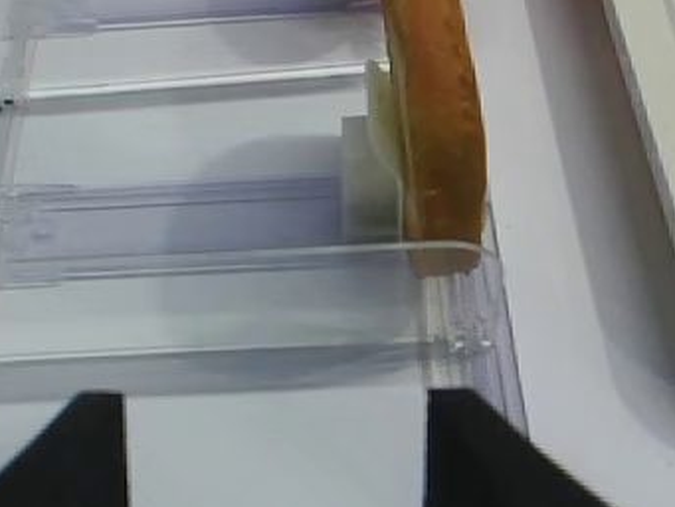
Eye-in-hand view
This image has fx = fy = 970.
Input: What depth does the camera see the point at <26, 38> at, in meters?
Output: 0.395 m
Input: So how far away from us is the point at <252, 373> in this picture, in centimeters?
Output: 32.0 cm
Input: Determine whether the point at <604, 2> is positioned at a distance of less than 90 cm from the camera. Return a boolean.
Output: true
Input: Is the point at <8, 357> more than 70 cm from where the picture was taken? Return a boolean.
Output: false
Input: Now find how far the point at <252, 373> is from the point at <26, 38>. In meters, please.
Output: 0.180 m
